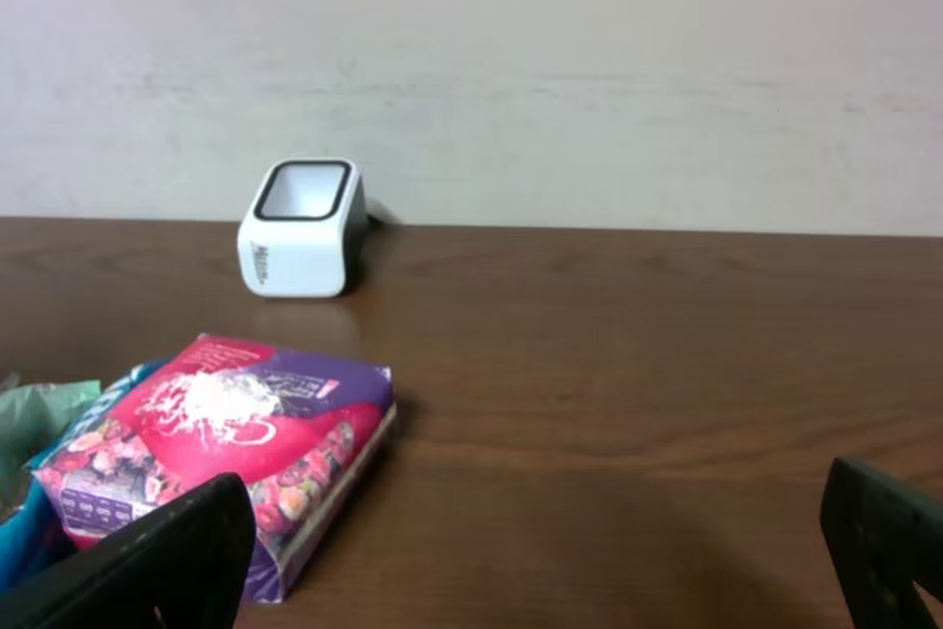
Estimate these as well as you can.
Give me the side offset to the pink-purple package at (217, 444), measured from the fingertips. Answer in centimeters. 13.9 to the left
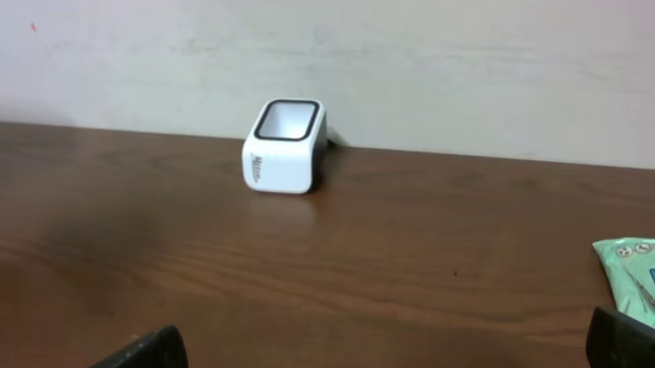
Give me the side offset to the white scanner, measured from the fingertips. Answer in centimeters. 11.2 to the left
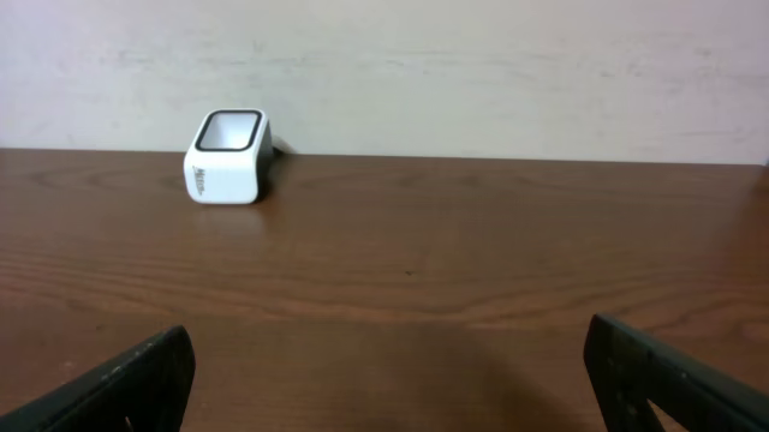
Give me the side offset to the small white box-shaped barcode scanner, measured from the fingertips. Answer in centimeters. 18.3 to the left
